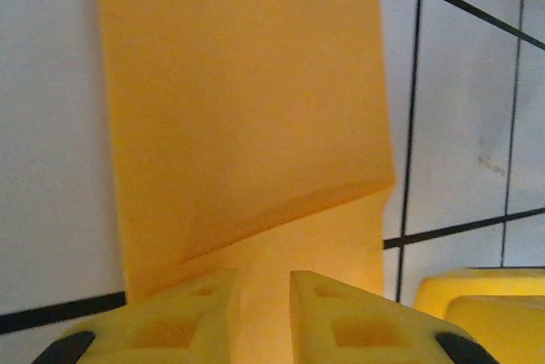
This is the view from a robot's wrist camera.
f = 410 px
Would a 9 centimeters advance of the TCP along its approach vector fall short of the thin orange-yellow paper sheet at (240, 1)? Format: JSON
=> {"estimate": false}
